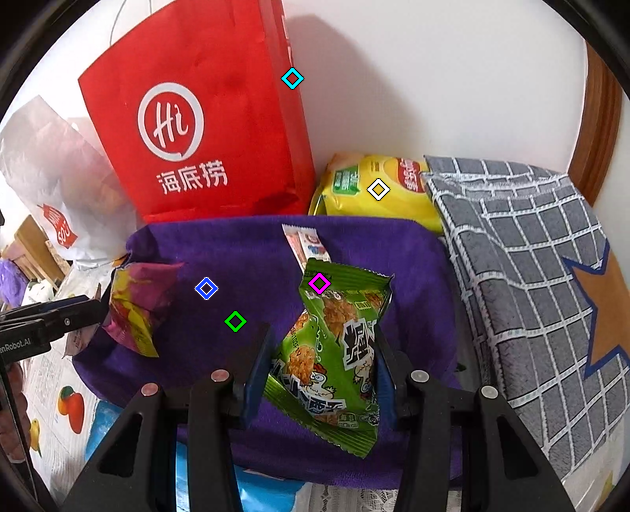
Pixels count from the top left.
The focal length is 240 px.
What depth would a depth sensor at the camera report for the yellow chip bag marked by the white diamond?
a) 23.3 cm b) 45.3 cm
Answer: a)
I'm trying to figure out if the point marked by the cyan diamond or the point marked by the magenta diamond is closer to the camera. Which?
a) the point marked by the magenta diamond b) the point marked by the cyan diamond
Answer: a)
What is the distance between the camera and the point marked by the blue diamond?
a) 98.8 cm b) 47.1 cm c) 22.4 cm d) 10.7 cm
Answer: c)
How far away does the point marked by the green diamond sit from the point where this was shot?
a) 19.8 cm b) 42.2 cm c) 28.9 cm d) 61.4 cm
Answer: a)
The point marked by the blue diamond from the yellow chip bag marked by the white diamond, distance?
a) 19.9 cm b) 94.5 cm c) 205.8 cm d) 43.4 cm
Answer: a)
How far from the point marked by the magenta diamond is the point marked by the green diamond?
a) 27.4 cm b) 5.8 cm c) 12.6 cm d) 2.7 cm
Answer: c)
